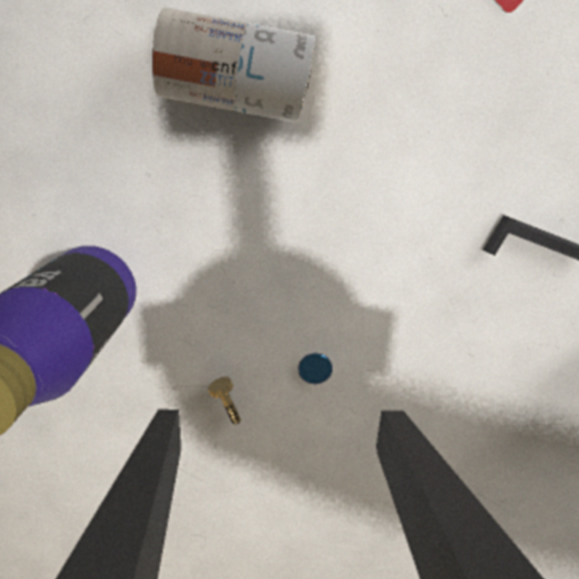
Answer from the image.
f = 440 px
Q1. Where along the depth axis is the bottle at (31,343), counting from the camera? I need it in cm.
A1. Roughly 14.7 cm.

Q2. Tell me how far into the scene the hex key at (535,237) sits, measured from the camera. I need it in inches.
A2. Roughly 8.9 in.

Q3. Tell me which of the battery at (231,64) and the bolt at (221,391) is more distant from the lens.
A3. The bolt.

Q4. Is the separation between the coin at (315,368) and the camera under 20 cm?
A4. No.

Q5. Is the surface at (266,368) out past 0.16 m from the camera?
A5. Yes.

